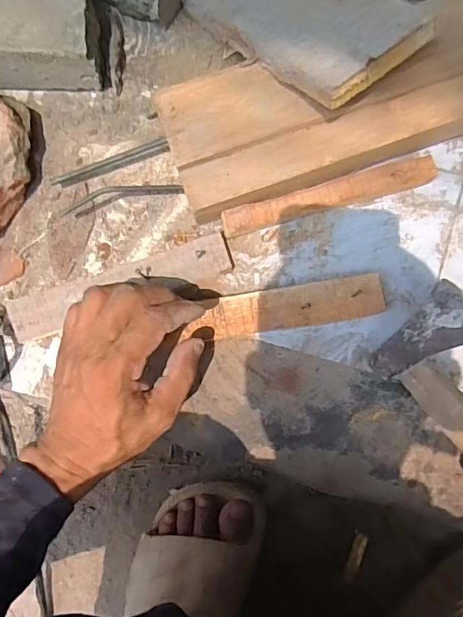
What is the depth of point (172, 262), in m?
0.427
